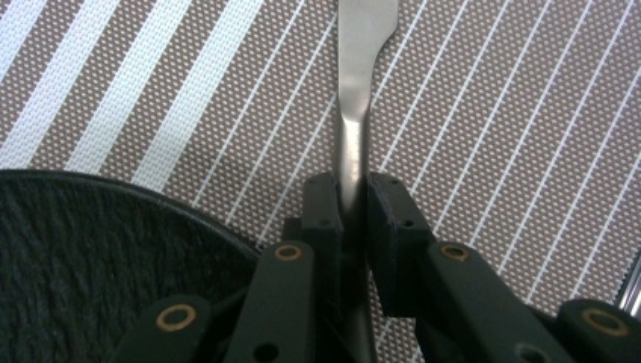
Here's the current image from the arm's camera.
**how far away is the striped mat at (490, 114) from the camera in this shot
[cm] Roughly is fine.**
Relative to the camera, the striped mat at (490, 114) sits at a depth of 11 centimetres.

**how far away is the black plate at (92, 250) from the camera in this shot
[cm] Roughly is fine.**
Relative to the camera, the black plate at (92, 250) sits at a depth of 9 centimetres.

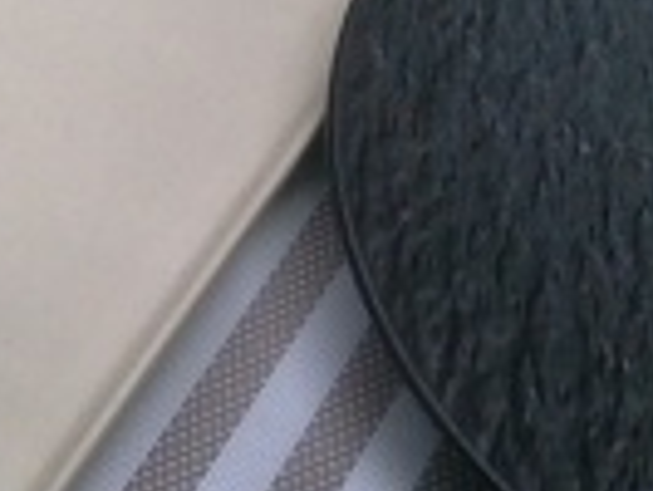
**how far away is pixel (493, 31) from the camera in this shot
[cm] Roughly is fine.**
Relative to the camera, pixel (493, 31) sits at a depth of 23 centimetres.

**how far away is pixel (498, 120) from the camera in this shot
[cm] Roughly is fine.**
Relative to the camera, pixel (498, 120) sits at a depth of 22 centimetres.

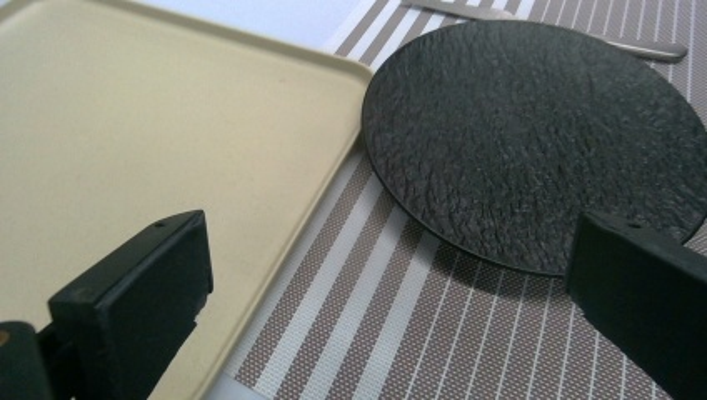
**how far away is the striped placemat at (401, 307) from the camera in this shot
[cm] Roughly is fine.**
Relative to the camera, the striped placemat at (401, 307) sits at a depth of 19 centimetres.

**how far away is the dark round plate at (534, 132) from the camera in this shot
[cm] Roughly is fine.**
Relative to the camera, the dark round plate at (534, 132) sits at a depth of 24 centimetres.

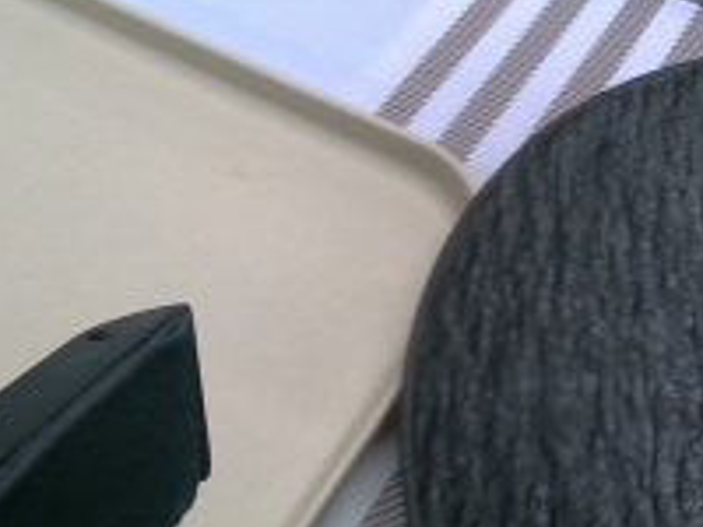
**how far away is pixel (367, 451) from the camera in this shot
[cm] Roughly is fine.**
Relative to the camera, pixel (367, 451) sits at a depth of 19 centimetres.

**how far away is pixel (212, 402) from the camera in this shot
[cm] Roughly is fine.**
Relative to the camera, pixel (212, 402) sits at a depth of 20 centimetres.

